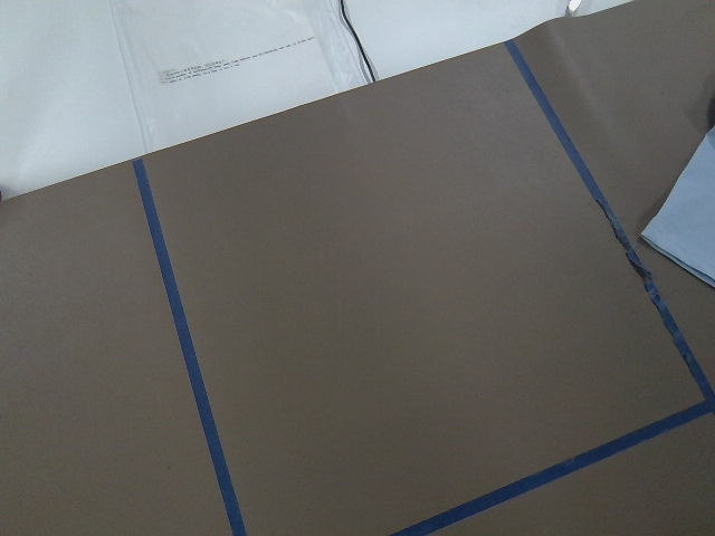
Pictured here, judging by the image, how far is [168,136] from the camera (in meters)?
0.635

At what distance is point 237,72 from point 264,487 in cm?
50.1

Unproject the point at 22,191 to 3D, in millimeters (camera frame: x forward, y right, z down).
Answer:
(611, -396, -94)

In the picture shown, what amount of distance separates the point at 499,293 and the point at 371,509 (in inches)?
8.38

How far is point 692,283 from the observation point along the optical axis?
1.540 feet

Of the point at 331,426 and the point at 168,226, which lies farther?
the point at 168,226

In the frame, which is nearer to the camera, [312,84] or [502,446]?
[502,446]

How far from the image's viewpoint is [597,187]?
49.9 centimetres

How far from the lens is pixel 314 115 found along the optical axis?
1.720 ft

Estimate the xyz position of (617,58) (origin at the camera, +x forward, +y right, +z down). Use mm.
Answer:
(546, 273, -224)

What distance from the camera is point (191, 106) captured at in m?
0.648

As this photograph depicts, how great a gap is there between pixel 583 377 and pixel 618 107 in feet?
0.919

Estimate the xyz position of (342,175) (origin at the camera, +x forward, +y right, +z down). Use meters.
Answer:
(0.503, -0.015, -0.092)

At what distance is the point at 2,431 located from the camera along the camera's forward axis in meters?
0.430

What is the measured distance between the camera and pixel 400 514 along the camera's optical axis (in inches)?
16.16

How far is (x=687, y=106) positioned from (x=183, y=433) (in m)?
0.576

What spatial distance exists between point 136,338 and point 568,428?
1.229 ft

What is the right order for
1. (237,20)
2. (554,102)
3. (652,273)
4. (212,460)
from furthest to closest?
(237,20)
(554,102)
(652,273)
(212,460)

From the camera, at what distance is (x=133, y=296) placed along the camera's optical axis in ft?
1.529

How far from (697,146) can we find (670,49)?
0.387 ft

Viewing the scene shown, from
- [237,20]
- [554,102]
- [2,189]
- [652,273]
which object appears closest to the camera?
[652,273]

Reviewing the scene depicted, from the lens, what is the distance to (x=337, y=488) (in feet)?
1.366

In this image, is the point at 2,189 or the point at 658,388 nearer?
the point at 658,388
